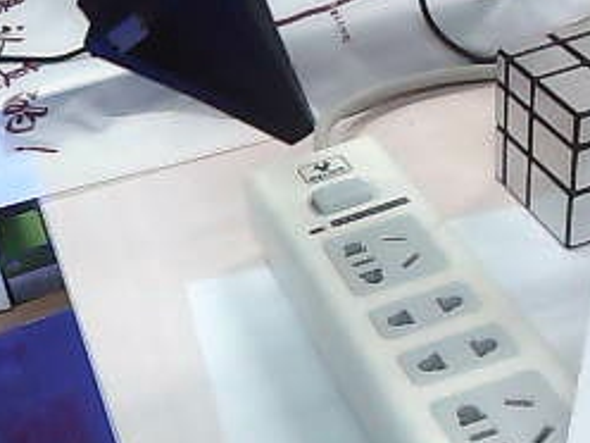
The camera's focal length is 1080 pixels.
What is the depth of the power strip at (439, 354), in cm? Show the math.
Actual span ~ 5.8 cm
Endpoints: (352, 405), (517, 310)
Span in the image = sqrt((517 - 352)**2 + (405 - 310)**2) = 190 px
Depth = focal length * actual span / span in the image = 1080 * 5.8 / 190 = 33.0 cm
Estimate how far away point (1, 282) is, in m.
1.113
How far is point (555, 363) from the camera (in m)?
0.316
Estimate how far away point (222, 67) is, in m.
0.345
